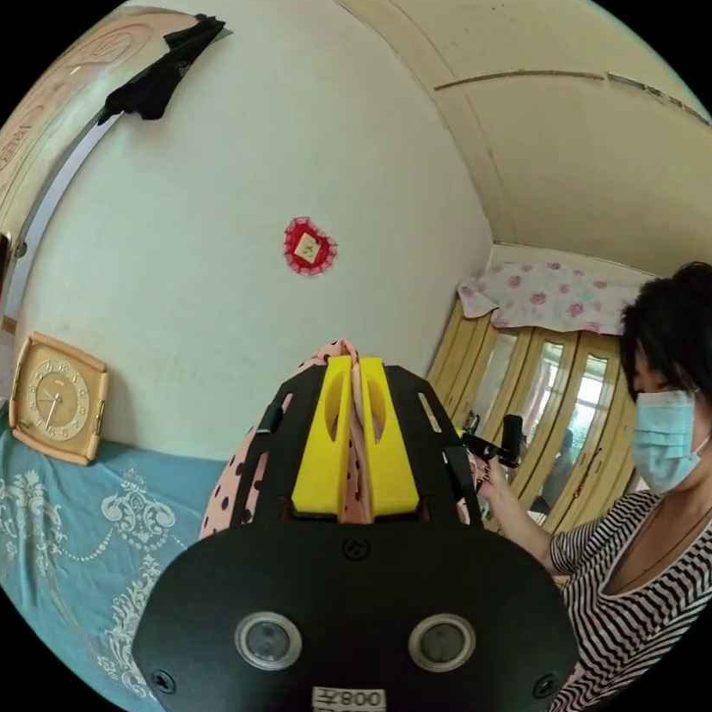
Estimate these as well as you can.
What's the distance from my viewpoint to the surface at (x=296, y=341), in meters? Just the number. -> 1.259
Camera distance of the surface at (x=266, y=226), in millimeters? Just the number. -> 962
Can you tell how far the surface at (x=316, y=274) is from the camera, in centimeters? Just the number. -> 122.2
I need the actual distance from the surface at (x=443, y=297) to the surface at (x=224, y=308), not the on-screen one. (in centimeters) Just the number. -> 190.6
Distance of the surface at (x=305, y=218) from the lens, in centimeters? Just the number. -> 107.4
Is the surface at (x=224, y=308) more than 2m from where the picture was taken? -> nope
